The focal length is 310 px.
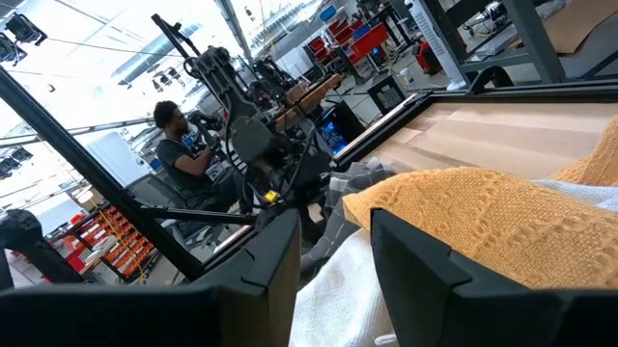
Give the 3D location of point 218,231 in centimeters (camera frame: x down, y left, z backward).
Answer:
(60.8, 89.0, -310.6)

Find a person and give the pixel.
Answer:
[183, 149]

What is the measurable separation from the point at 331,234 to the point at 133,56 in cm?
540.9

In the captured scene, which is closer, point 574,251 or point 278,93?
point 574,251

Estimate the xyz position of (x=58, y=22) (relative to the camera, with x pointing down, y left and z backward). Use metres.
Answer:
(-1.879, 3.155, -3.897)

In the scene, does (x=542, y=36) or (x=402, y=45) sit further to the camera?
(x=402, y=45)

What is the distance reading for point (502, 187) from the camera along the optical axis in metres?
0.19

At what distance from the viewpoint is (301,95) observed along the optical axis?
246.3 centimetres

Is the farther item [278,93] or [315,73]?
[315,73]

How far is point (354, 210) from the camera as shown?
0.27 meters

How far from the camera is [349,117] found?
3224 millimetres

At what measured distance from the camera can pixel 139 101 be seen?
4.87m

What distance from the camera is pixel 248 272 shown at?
62 mm

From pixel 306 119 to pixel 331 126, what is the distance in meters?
0.82

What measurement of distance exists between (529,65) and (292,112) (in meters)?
1.53

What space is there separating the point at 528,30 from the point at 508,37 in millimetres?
396

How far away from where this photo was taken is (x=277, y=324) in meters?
0.07

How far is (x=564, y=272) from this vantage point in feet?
0.51
